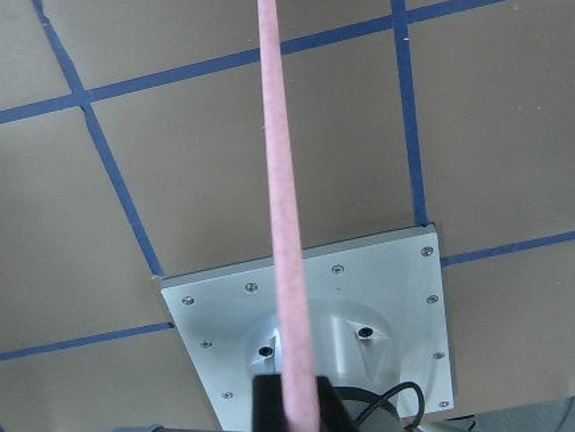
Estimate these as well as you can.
- Out of point (x=109, y=39) and point (x=433, y=192), which one is the farther away?
- Point (x=433, y=192).
- In the actual world, point (x=84, y=19) is how far from point (x=437, y=387)?
- 19.6in.
- From this vantage point, how far off is point (x=359, y=97)?
- 18.3in.
- does point (x=437, y=387) sit closer to the lens than point (x=210, y=269) does
True or false?
- False.
- 7in — is point (x=84, y=19) closer than that to the camera? True or false?
- False.
- Along the viewing direction, how far away is point (x=255, y=172)?
- 19.6in.
